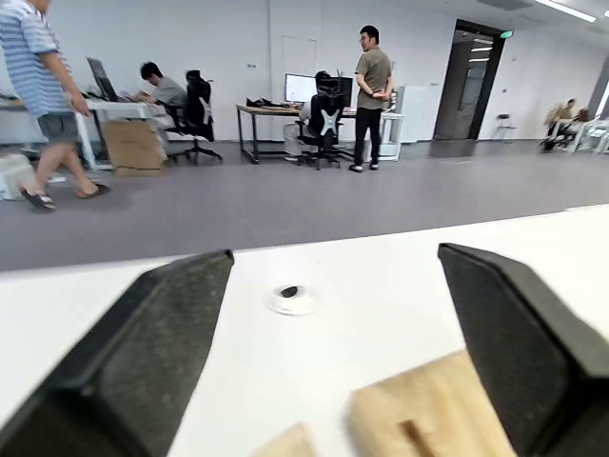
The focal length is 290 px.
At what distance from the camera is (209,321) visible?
8.3cm

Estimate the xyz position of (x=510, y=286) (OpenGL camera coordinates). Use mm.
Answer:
(43, -9, -63)

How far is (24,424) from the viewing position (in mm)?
40

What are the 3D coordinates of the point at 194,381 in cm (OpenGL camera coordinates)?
(-3.1, -3.5, -7.4)

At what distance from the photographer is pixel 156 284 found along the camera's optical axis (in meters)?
0.063

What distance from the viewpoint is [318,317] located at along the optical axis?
353 millimetres

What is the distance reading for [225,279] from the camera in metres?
0.094

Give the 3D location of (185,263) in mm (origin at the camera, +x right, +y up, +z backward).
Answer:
(-35, -5, -78)

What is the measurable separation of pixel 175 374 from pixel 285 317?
289 millimetres

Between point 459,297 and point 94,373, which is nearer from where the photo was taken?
point 94,373

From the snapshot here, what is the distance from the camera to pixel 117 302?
60 millimetres

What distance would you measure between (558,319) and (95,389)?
0.083 m

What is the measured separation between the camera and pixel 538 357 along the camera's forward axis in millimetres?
56

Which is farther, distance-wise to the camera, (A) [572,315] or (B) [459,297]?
(B) [459,297]

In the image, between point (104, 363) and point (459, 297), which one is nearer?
point (104, 363)

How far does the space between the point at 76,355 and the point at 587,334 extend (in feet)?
0.300

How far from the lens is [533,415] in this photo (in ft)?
0.187

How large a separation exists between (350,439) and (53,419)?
0.733ft

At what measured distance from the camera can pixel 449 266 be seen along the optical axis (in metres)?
0.090
